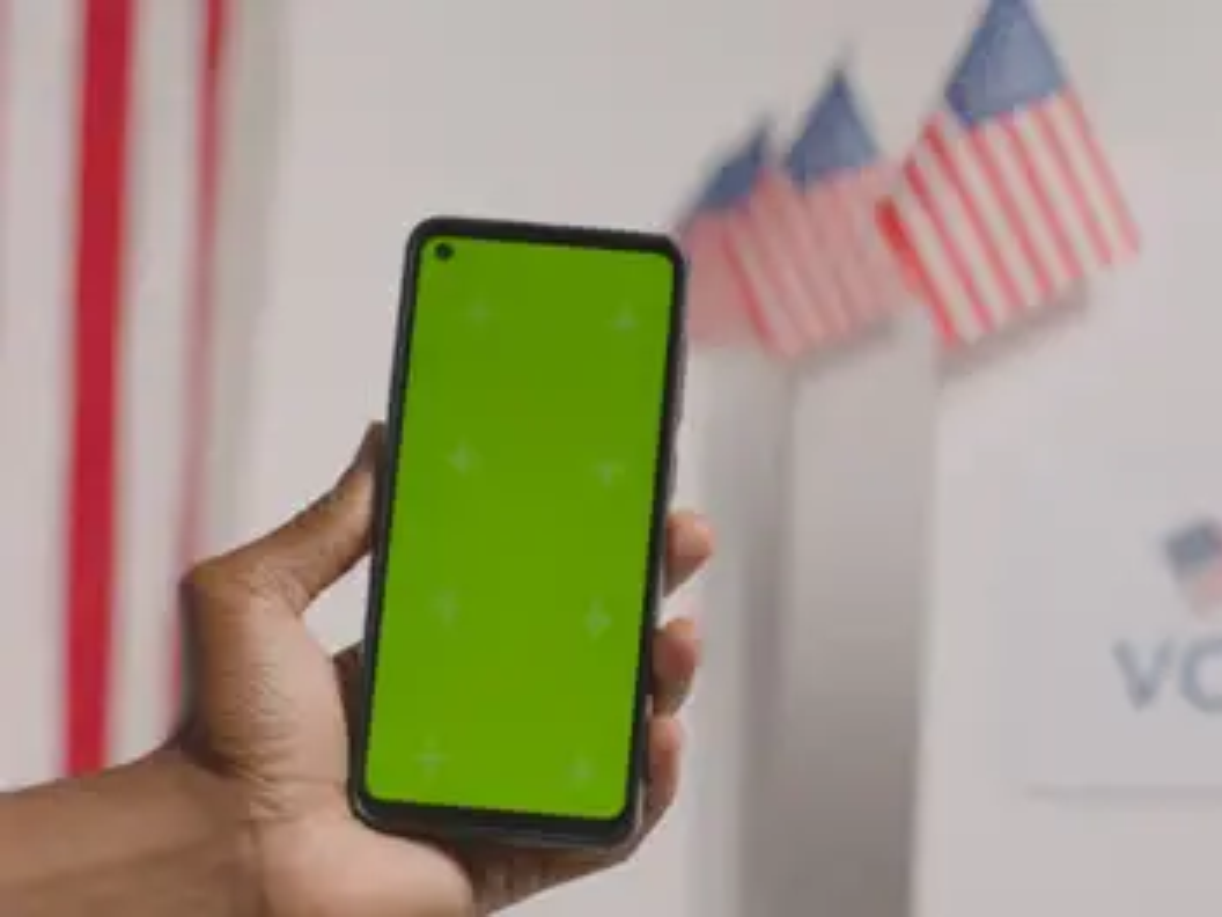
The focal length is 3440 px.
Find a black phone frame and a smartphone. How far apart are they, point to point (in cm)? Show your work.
Black phone frame: pixel (654, 564), depth ≈ 88.6 cm
Smartphone: pixel (519, 533), depth ≈ 88.8 cm
Difference in the image plane ≈ 3.6 cm
Depth difference = 88.8 - 88.6 = 0.2 cm
Straight-line distance = sqrt(difference in the image plane^2 + depth difference^2) = sqrt(3.6^2 + 0.2^2) = 3.6 cm
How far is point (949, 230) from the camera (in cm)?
117.1
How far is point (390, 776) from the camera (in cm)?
87.9
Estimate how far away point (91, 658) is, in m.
1.06
